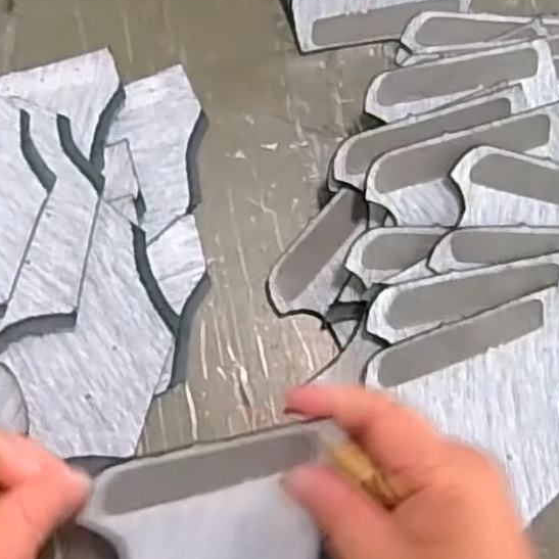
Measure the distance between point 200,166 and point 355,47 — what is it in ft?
0.391

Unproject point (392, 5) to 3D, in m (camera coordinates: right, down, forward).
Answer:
(0.068, -0.166, 0.432)

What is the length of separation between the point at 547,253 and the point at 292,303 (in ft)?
0.421

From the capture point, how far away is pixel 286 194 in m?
0.410

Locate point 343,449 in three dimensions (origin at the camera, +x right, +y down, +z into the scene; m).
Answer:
(0.024, 0.065, 0.299)

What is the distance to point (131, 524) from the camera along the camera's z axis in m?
0.297

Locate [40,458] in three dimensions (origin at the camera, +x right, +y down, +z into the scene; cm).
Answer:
(-9.2, 6.8, 28.7)

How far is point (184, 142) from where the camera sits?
16.26 inches

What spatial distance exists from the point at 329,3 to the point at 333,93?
0.057 metres

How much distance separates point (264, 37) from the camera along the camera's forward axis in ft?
1.421

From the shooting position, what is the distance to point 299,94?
424 mm

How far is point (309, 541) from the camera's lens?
0.310 m

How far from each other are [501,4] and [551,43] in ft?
0.198

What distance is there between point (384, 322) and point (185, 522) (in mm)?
134

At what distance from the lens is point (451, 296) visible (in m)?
0.368

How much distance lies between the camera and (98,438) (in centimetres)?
36.7

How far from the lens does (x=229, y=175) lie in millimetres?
410
